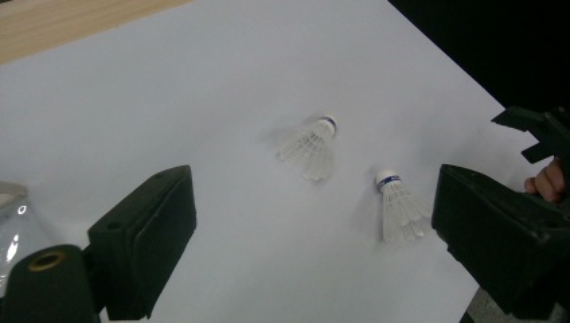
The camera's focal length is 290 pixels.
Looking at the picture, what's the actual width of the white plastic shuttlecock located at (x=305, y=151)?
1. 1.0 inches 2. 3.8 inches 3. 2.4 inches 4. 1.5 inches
3
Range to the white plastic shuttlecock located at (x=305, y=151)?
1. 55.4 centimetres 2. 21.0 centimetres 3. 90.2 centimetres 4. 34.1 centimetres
4
